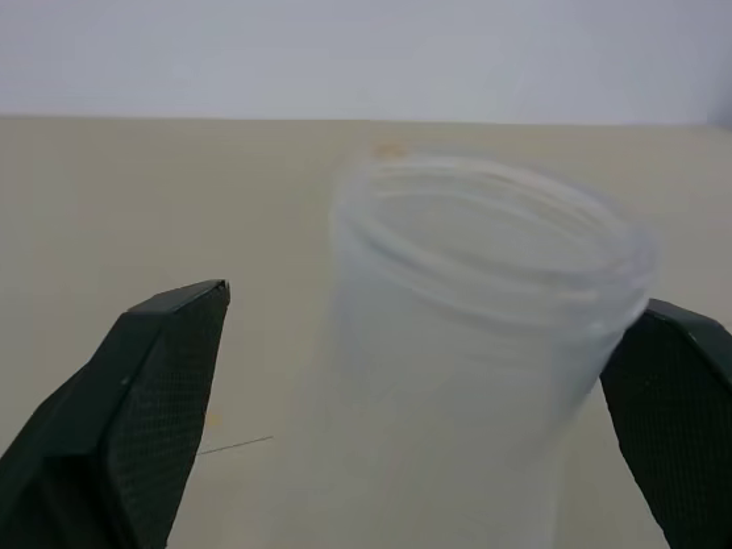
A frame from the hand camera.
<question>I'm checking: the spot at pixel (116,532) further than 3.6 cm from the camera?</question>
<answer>yes</answer>
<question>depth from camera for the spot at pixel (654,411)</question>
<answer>about 7.6 cm</answer>
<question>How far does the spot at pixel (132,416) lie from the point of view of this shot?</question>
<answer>about 6.1 cm</answer>
